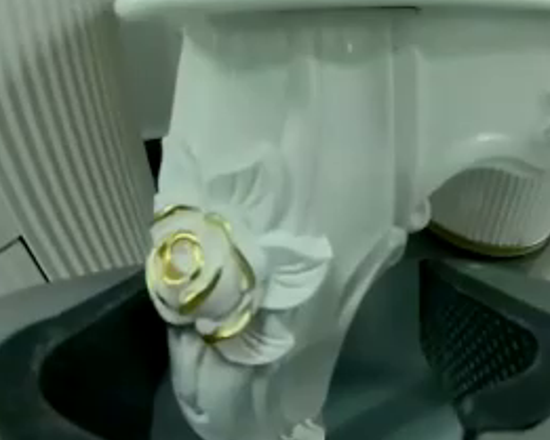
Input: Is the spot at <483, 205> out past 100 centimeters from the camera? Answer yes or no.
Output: no
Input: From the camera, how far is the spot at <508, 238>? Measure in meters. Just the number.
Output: 0.423
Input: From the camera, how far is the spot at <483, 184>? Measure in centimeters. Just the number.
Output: 38.9
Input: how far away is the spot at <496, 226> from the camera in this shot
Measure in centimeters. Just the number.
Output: 41.6
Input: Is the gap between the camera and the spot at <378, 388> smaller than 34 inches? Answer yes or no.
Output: yes
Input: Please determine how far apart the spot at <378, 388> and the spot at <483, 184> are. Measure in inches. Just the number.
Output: 11.4
